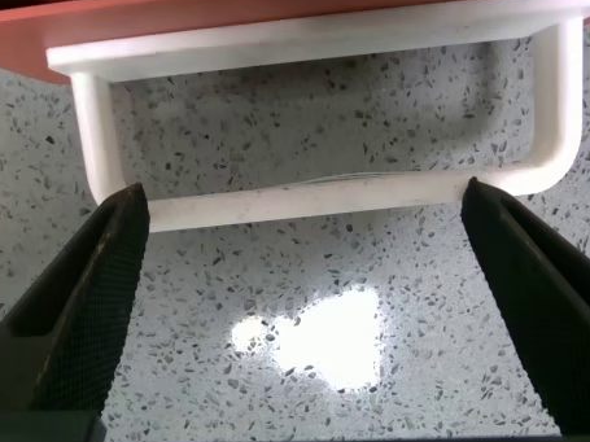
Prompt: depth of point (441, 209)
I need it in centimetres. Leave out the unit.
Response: 17.3

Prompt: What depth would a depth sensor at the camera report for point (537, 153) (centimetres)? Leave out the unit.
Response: 13.0

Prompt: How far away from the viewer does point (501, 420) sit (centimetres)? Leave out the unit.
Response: 18.8

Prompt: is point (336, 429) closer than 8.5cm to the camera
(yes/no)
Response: No

